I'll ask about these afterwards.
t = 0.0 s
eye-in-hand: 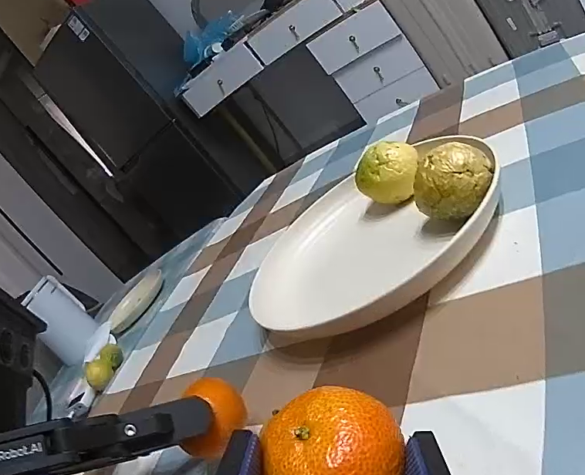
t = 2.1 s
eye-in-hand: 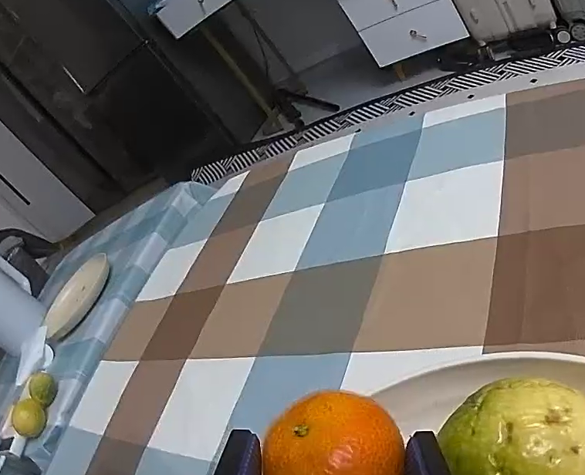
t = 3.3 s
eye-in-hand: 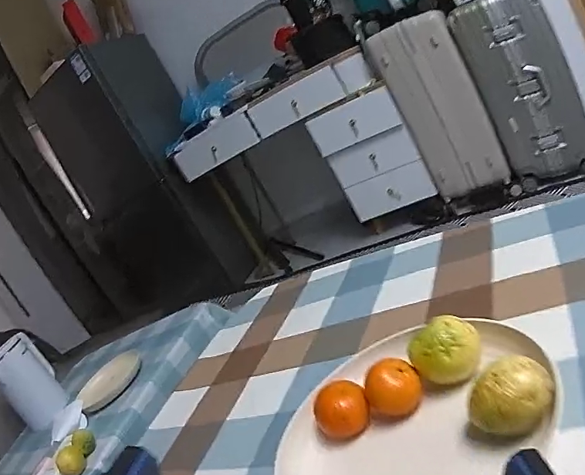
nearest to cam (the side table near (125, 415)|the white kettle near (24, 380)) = the side table
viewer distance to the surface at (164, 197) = 223.7 centimetres
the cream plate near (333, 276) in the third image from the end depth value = 34.3 centimetres
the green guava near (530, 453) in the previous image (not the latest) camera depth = 9.6 centimetres
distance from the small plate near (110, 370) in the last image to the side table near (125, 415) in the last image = 24.6 centimetres
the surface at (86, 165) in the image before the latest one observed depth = 267.7 centimetres
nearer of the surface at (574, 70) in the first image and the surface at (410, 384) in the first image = the surface at (410, 384) in the first image
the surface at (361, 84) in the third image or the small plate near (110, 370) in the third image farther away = the surface at (361, 84) in the third image
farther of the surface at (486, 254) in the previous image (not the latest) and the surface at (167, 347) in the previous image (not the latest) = the surface at (167, 347) in the previous image (not the latest)
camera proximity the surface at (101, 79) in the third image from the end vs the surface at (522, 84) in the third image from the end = the surface at (522, 84) in the third image from the end
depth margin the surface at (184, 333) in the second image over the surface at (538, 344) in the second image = 16.6 centimetres
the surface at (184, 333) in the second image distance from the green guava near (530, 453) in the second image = 27.3 centimetres
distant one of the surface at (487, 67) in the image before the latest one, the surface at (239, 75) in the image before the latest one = the surface at (239, 75) in the image before the latest one
